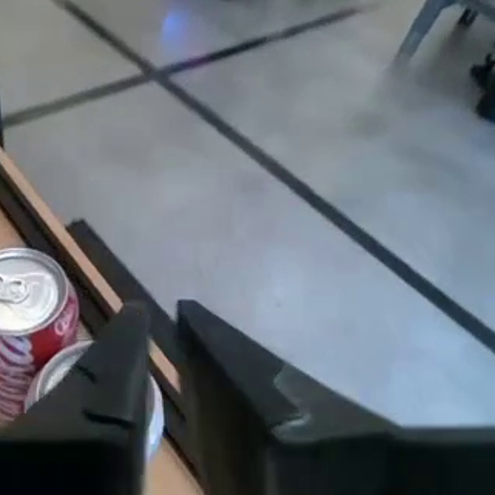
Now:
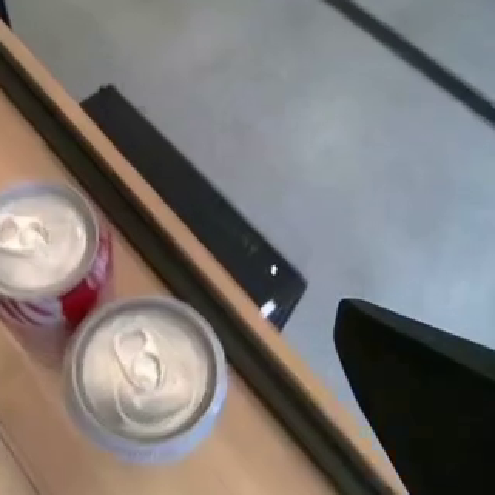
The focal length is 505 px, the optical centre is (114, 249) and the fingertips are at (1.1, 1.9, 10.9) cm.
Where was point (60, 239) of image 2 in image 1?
[37, 294]
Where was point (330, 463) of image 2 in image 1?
out of view
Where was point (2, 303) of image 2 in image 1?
out of view
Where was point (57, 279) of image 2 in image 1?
[30, 324]
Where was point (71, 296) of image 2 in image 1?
[40, 338]
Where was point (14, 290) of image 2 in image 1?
out of view
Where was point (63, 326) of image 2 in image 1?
[29, 372]
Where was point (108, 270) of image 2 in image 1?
[72, 323]
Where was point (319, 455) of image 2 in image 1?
out of view
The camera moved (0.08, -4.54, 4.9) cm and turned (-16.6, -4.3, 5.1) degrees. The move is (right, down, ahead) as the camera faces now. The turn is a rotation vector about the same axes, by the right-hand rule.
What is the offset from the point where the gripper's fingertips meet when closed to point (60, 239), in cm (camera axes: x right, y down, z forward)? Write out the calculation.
Same point in image 1: (37, 294)
Lens distortion: small
With the camera's turn undone = (37, 294) rotated by (16.6, 4.3, -5.1) degrees = (73, 152)
Parallax in y = 152 - 239 = -87 px
Pixels from centre = 152 - 249 = -97 px
Depth = (focal length × move down - pixels from centre × move ahead) / parallax = (505 × (-4.54) - (-97) × 4.9) / (-87) = (-2292.7 - (-475.3)) / (-87) = -1817.4 / (-87) = 20.9 cm
Right of the camera = (x - centre x) × depth / focal length = (60 - 114) × 20.9 / 505 = -2.2 cm
Down from the camera = (y - centre y) × depth / focal length = (239 - 249) × 20.9 / 505 = -0.4 cm
Offset = (right, down, depth) - fingertips = (-2.2, -0.4, 20.9) - (1.1, 1.9, 10.9) = (-3.3, -2.3, 10.0) cm
Between the fingers? no
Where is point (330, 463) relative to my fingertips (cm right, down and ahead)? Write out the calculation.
Same point in image 1: out of view, so can't triangulate
Depth ≈ 27.4 cm
Right of the camera = (x - centre x) × depth / focal length = (330 - 114) × 27.4 / 505 = 11.7 cm
Down from the camera = (y - centre y) × depth / focal length = (463 - 249) × 27.4 / 505 = 11.6 cm
Offset = (right, down, depth) - fingertips = (11.7, 11.6, 27.4) - (1.1, 1.9, 10.9) = (10.6, 9.7, 16.5) cm
Between the fingers? no
